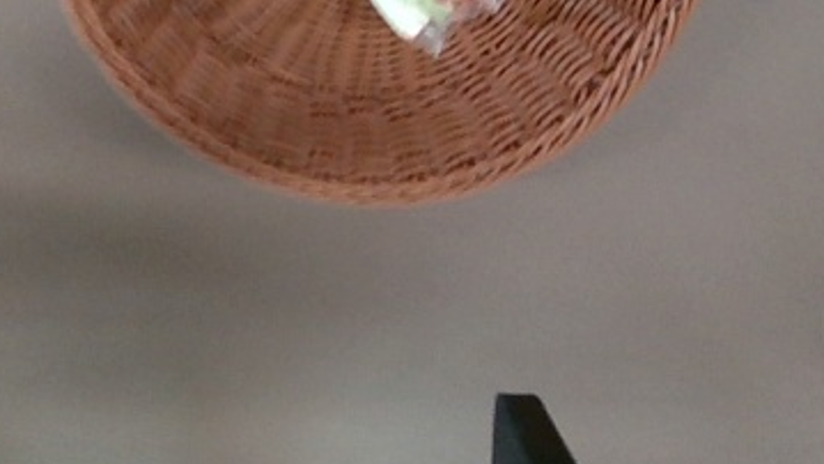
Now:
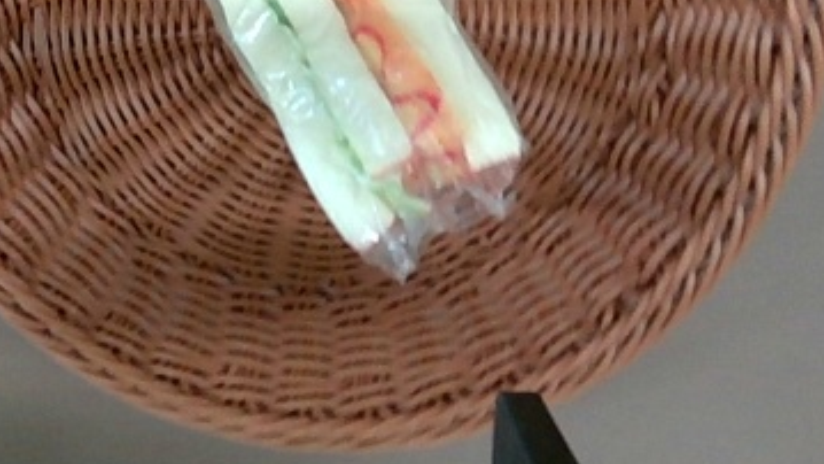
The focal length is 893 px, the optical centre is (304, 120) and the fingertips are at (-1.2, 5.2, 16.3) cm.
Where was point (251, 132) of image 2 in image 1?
out of view
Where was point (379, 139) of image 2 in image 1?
out of view
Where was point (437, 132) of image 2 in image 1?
out of view
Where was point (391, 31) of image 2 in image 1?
out of view
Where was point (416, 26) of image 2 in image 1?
out of view
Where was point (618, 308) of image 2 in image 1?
[589, 89]
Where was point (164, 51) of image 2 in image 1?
out of view
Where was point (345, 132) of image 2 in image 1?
out of view
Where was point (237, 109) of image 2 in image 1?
out of view
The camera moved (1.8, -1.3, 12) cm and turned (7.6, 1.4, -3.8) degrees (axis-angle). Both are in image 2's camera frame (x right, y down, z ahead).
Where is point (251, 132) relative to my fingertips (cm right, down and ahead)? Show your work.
In image 1: out of view, so can't triangulate
Depth by eye ≈ 31.6 cm
Right of the camera = (x − centre x) × depth / focal length = (251 − 304) × 31.6 / 893 = -1.9 cm
Down from the camera = (y − centre y) × depth / focal length = (132 − 120) × 31.6 / 893 = 0.4 cm
From the fingertips = (right, down, depth) − fingertips = (-1.9, 0.4, 31.6) − (-1.2, 5.2, 16.3) = (-0.7, -4.8, 15.3) cm
Between the fingers? no
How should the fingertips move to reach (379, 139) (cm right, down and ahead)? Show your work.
In image 1: out of view, so can't triangulate
Depth by eye ≈ 19.9 cm
Right of the camera = (x − centre x) × depth / focal length = (379 − 304) × 19.9 / 893 = 1.7 cm
Down from the camera = (y − centre y) × depth / focal length = (139 − 120) × 19.9 / 893 = 0.4 cm
From the fingertips = (right, down, depth) − fingertips = (1.7, 0.4, 19.9) − (-1.2, 5.2, 16.3) = (2.9, -4.8, 3.6) cm
Between the fingers? no
